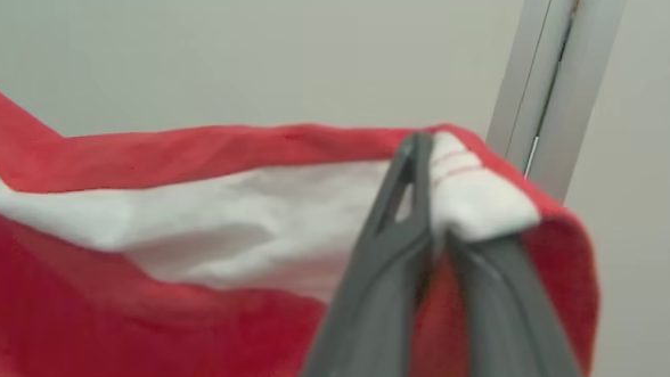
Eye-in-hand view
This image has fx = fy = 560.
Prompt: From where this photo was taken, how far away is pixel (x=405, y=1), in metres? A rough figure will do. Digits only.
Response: 0.45

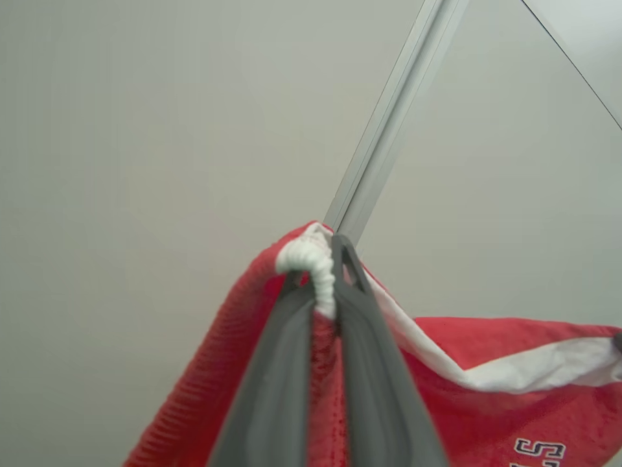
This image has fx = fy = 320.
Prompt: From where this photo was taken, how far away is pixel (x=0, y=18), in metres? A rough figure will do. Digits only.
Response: 0.30

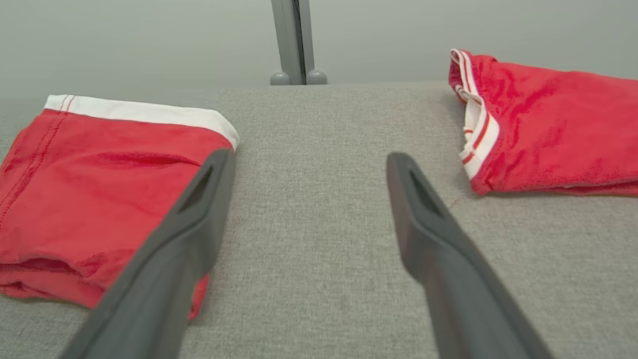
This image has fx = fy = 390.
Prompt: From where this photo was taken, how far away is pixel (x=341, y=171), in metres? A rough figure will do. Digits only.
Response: 0.30

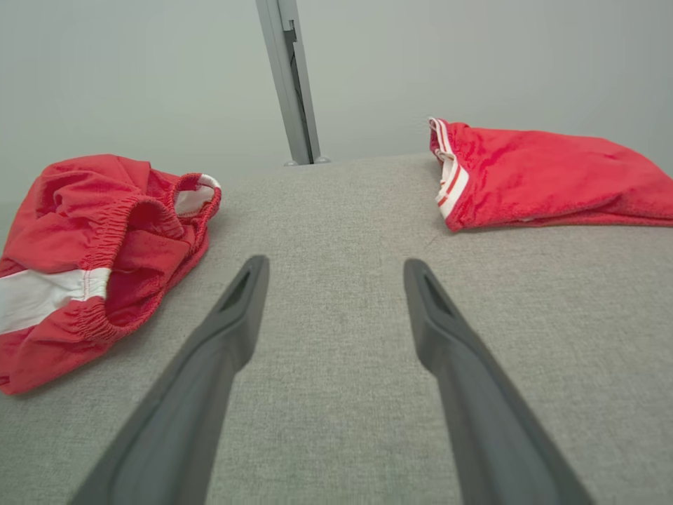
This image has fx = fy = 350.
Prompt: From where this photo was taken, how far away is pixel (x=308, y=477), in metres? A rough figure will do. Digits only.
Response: 0.17

